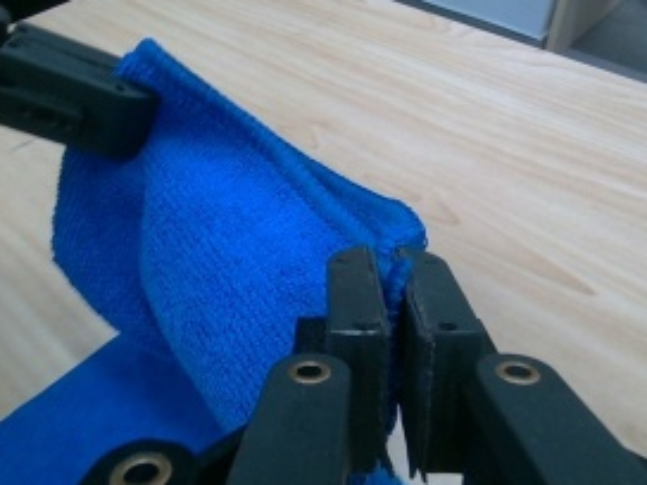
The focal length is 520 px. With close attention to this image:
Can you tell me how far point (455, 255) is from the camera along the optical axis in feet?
0.83

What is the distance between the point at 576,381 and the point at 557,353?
14 millimetres

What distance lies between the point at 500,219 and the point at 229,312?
197 millimetres

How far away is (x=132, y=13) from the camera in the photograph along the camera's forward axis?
0.45 meters

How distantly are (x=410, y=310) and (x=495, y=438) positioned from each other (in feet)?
0.09

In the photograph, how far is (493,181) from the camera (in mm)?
286

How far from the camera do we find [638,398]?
0.20 m

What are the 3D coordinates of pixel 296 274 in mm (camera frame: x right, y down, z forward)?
(-6, 7, 106)

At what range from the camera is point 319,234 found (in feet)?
0.38

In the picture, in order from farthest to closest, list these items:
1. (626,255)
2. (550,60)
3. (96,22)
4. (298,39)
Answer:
1. (96,22)
2. (298,39)
3. (550,60)
4. (626,255)

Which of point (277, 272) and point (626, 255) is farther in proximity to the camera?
point (626, 255)

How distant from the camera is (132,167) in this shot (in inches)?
6.04

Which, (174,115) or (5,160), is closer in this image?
(174,115)

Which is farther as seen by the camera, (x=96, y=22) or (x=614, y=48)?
(x=614, y=48)

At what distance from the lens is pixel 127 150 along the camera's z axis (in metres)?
0.15

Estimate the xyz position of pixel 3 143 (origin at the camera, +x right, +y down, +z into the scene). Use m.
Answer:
(-0.203, -0.063, 0.334)

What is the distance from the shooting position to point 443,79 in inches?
14.02

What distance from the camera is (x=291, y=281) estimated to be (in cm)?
10.5

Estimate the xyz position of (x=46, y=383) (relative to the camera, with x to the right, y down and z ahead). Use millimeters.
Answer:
(-117, 60, 218)

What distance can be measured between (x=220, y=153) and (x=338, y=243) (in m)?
0.05

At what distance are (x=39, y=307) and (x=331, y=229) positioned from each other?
191 millimetres

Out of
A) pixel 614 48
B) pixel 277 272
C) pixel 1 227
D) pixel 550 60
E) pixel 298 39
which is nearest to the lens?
pixel 277 272

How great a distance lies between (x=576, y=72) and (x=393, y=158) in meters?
0.16
